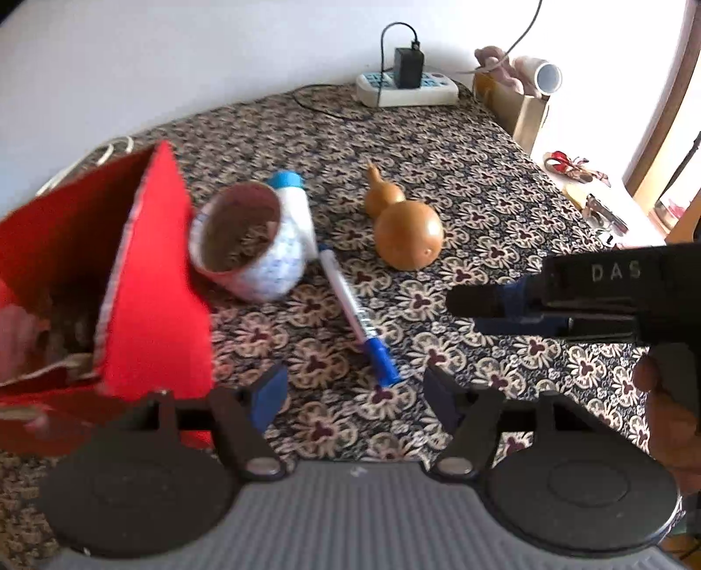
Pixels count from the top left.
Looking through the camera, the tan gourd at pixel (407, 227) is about 241 mm away.
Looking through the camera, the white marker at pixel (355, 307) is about 243 mm away.
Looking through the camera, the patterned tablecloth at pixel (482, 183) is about 351 mm away.
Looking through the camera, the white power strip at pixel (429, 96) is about 450 mm away.
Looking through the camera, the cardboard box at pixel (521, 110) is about 421 mm away.
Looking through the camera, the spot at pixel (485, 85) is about 464 mm away.
